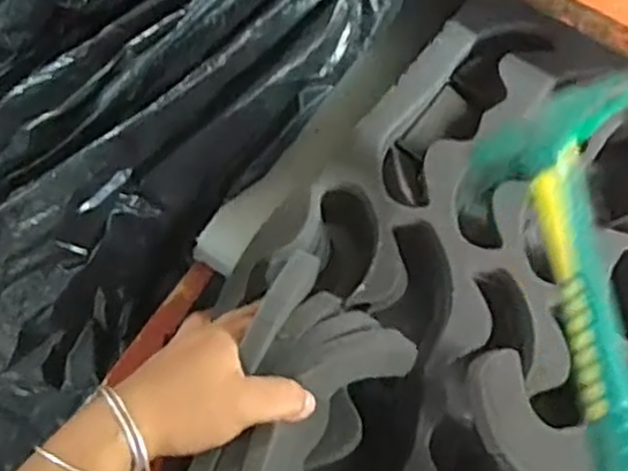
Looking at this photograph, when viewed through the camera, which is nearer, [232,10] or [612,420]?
[612,420]

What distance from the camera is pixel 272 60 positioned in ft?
1.585

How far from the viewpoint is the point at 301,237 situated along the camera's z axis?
1.616 feet

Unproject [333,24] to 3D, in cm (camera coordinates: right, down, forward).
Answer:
(1.0, -13.7, 48.8)

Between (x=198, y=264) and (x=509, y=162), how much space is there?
242mm

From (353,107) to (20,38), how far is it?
10.48 inches

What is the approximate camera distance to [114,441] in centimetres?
37.6

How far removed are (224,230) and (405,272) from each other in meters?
0.143

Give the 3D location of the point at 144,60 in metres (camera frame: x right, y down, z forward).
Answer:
(-0.109, -0.111, 0.459)

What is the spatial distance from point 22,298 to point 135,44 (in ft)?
0.668

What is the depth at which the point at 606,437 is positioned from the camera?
14.85 inches

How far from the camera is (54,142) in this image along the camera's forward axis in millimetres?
478

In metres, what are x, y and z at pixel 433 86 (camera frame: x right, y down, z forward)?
(0.087, -0.111, 0.573)

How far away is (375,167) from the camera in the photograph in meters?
0.525

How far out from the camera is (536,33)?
0.606 metres

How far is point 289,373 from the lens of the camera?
42.5 centimetres

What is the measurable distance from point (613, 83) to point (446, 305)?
0.535ft

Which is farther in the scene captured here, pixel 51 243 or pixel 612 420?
pixel 51 243

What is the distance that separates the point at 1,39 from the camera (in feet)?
1.714

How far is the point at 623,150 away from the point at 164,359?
1.354 ft
